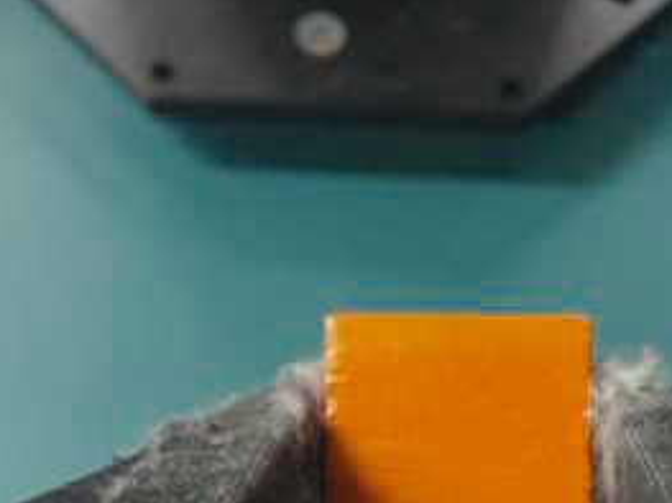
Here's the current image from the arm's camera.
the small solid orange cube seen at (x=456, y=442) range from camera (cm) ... 16
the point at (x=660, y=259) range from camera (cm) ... 35
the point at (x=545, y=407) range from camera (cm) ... 15
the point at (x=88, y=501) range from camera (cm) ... 11
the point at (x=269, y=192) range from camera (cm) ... 36
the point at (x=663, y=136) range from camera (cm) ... 37
